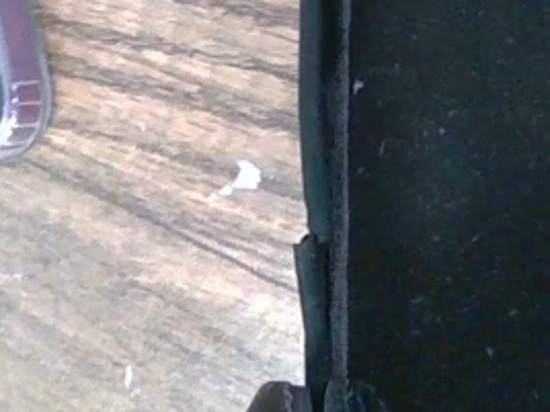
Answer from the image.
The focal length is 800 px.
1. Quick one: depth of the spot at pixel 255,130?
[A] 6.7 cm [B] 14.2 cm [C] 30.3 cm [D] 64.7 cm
B
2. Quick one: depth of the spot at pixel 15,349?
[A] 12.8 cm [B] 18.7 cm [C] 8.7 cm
B
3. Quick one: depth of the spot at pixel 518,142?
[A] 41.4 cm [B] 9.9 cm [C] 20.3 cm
B
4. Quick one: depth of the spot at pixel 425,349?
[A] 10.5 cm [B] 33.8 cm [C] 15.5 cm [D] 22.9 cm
A
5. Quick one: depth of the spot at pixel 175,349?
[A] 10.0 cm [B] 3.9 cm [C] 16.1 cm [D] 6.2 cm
C
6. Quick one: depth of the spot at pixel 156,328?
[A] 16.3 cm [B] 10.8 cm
A
